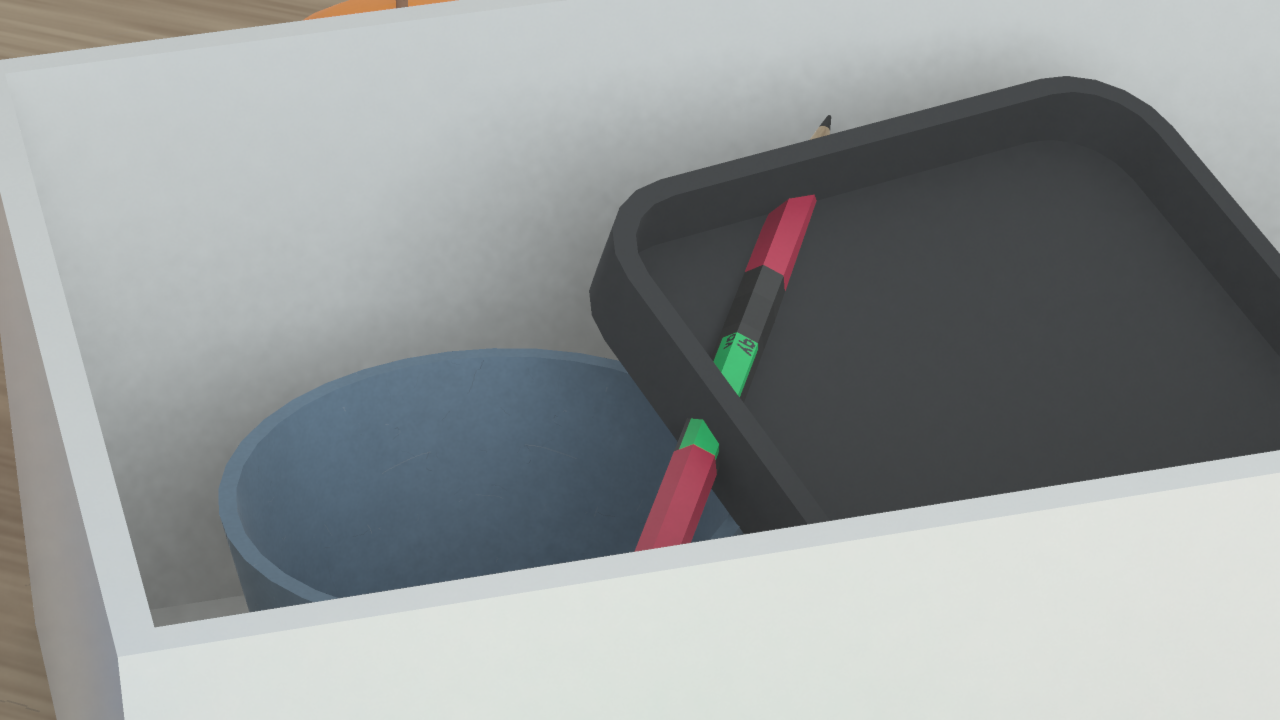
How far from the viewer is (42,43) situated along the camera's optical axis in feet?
3.42

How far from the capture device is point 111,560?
23.81 inches

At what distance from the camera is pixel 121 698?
588 mm

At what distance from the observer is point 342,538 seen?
0.73m

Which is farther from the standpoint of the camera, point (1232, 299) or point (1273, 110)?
point (1273, 110)

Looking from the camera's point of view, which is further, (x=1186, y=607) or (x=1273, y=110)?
(x=1273, y=110)

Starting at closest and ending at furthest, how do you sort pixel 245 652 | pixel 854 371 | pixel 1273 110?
pixel 245 652 → pixel 854 371 → pixel 1273 110

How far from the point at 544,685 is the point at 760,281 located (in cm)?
13.1

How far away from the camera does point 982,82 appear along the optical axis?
79.8cm

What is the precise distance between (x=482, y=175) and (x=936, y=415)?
0.12 m

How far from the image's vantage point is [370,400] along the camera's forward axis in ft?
2.40

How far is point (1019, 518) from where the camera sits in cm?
60.9

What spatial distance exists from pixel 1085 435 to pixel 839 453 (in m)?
0.05

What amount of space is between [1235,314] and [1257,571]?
13.0 cm

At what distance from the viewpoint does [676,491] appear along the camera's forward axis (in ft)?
2.20

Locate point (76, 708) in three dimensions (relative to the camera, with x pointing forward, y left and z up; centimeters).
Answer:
(70.9, 9.5, -5.9)

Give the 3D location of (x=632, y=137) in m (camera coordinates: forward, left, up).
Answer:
(0.785, 0.001, 0.042)
